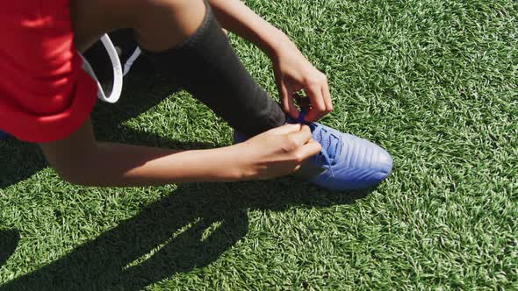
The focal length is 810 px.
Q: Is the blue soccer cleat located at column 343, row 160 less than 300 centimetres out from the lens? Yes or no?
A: Yes.
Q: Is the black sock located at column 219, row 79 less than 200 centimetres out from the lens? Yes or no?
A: Yes.
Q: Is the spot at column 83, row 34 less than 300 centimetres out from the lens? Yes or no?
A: Yes.
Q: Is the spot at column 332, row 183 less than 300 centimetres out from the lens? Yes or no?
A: Yes.
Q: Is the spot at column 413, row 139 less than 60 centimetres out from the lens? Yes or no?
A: No.
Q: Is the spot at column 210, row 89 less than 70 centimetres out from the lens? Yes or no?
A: No.
